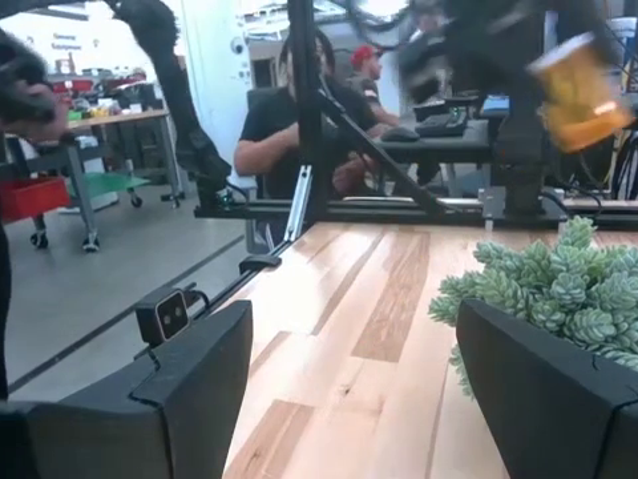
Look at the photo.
| point-to-point distance the table at [347, 319]–point [580, 446] (m) | 0.42 |
| farther of the table at [347, 319] and the orange container at [577, 92] | table |
| less depth (point [25, 181] vs point [301, 406]) | point [301, 406] |
